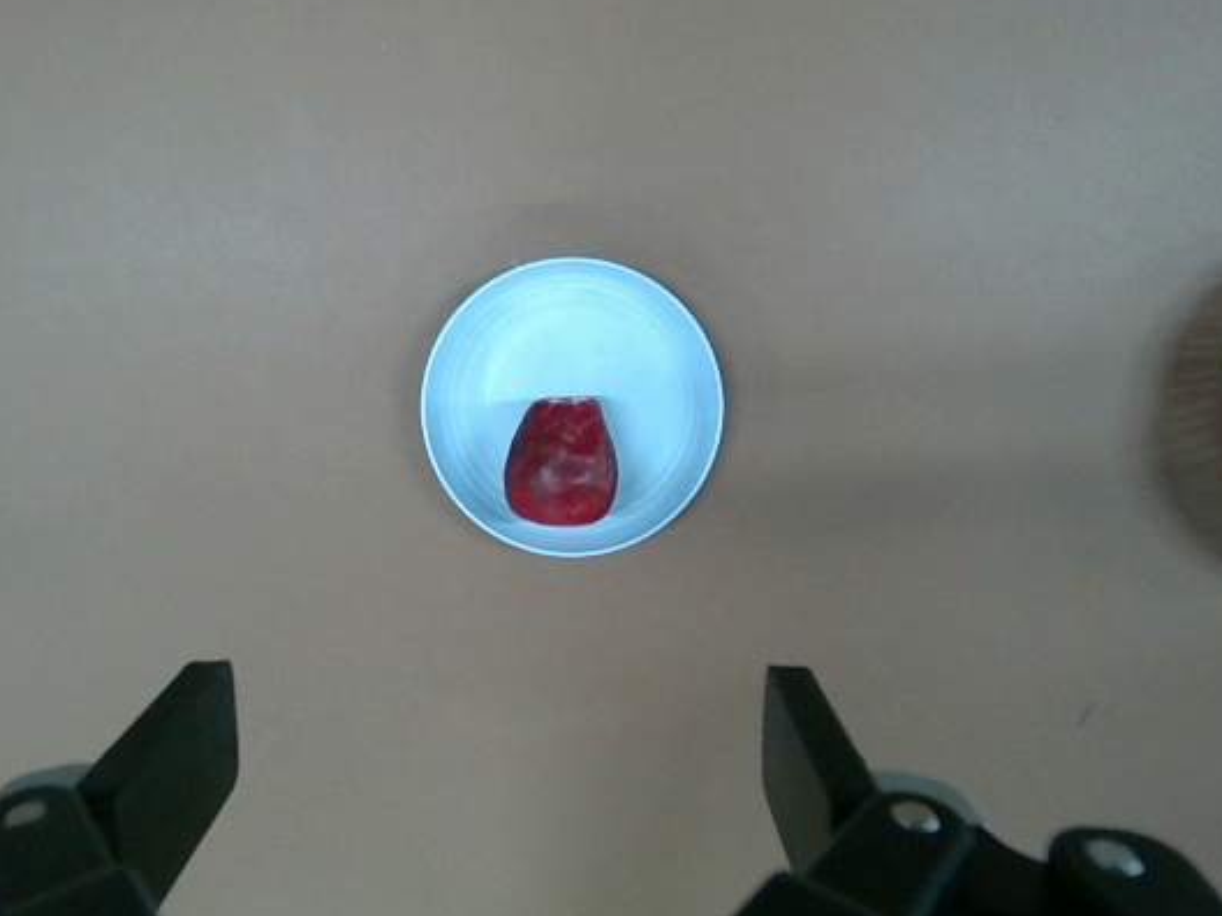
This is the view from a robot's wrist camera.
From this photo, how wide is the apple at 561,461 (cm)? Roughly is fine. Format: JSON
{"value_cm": 7}
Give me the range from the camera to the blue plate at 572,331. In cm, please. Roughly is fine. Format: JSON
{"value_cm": 61}
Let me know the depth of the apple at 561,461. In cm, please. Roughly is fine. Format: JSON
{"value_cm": 55}
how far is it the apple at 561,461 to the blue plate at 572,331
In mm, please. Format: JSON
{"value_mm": 102}
